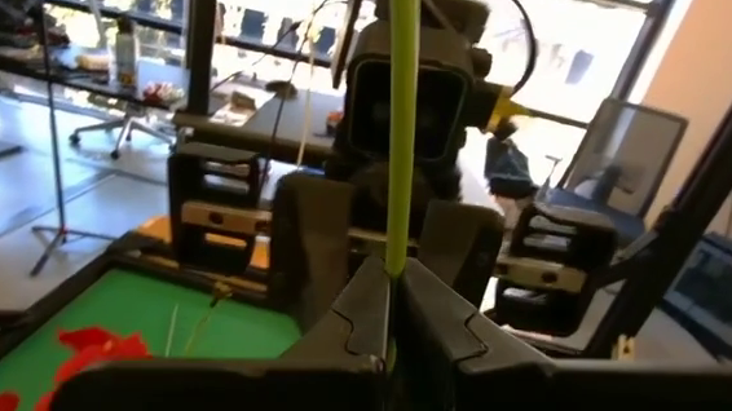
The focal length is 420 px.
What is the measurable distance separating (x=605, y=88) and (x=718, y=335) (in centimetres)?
194.1

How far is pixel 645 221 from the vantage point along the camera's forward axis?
8.143 ft

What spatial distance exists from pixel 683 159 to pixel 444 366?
126.99 inches

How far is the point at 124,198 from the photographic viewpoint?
8.252 feet

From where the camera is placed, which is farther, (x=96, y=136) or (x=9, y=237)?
(x=96, y=136)

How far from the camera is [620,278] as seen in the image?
1.773 ft

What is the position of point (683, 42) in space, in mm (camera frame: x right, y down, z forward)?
(2068, -1067, 2766)

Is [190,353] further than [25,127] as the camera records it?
No

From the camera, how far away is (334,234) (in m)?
0.149

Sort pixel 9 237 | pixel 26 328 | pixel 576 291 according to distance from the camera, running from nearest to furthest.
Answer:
pixel 576 291 → pixel 26 328 → pixel 9 237

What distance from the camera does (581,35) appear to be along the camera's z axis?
3233 millimetres

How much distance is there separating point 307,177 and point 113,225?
2.488m

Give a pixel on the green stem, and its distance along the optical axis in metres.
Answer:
(402, 110), 0.091 metres

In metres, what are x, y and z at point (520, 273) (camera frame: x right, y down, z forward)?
(0.061, 0.027, 0.167)

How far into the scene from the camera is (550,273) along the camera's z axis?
17.0 cm

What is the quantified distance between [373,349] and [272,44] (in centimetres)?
337.2

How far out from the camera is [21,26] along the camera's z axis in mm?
2025

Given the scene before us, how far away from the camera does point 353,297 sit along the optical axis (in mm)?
79
